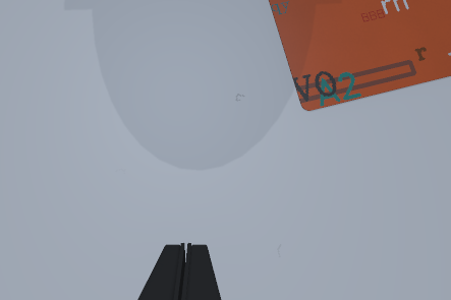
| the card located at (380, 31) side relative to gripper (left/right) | right |
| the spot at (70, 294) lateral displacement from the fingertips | left: 4.3 cm |
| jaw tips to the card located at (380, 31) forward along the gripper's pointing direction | 8.2 cm |
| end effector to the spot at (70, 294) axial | 2.1 cm |
